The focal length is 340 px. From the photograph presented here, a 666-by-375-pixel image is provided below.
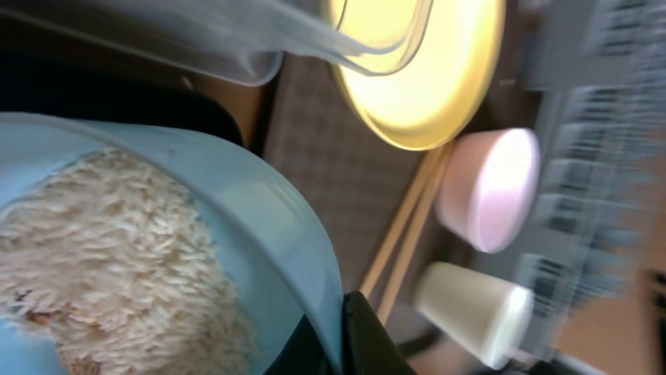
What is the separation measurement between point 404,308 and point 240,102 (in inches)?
10.17

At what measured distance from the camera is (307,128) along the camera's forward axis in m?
0.208

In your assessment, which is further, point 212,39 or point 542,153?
point 542,153

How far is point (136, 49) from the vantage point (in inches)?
5.46

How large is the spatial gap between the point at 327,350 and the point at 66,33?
144 millimetres

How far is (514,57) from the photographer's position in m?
0.365

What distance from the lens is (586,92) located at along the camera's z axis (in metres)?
0.354

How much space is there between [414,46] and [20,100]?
9.06 inches

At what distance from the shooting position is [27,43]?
0.384ft

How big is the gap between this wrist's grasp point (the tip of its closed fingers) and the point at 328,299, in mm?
21

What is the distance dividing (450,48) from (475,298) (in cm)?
21.6

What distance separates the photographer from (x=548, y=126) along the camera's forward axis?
0.375 m

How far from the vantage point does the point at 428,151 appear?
299 mm

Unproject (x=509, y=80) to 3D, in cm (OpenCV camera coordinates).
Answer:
(19.1, -11.8, 37.0)

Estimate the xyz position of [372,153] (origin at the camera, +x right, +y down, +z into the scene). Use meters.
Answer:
(0.027, -0.026, 0.253)

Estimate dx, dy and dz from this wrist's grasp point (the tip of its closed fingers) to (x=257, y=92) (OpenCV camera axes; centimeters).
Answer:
(-4.1, -8.5, 8.6)

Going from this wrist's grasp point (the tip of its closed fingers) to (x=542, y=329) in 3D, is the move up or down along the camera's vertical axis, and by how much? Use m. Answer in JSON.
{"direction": "down", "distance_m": 0.120}

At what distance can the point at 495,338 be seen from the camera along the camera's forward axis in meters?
0.279

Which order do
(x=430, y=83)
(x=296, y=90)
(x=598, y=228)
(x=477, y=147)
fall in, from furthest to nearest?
(x=598, y=228), (x=477, y=147), (x=430, y=83), (x=296, y=90)

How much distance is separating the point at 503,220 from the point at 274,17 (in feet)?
0.983

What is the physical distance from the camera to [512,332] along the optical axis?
0.304 metres

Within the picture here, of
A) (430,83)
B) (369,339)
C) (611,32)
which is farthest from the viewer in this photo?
(611,32)

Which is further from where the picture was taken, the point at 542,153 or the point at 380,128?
the point at 542,153

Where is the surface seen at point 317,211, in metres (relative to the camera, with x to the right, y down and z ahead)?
(-0.012, 0.016, 0.229)

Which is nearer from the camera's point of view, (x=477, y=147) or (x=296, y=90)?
(x=296, y=90)

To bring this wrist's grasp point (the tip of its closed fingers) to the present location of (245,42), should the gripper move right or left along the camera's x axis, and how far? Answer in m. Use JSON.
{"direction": "left", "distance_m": 0.043}

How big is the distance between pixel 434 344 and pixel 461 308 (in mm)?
130
